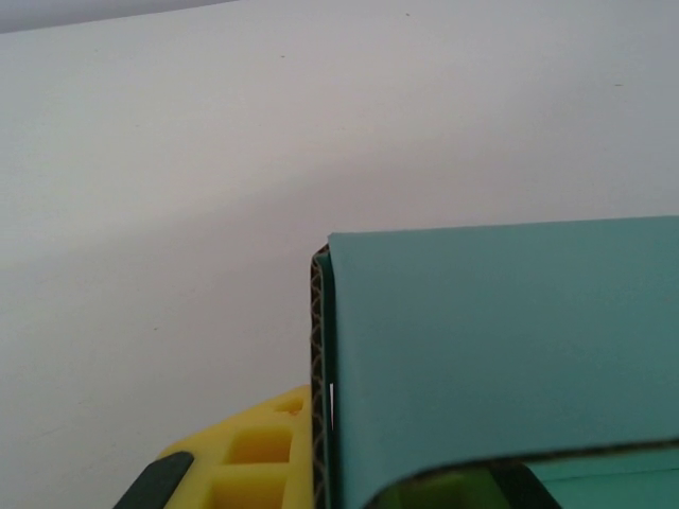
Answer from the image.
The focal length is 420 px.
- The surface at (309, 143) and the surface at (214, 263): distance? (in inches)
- 3.7 inches.
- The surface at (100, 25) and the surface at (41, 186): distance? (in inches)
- 7.3 inches.
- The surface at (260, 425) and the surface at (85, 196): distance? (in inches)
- 7.0 inches.
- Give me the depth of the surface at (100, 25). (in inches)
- 12.5 inches.
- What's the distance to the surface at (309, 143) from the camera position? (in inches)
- 9.3 inches.
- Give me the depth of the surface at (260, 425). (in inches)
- 2.9 inches.
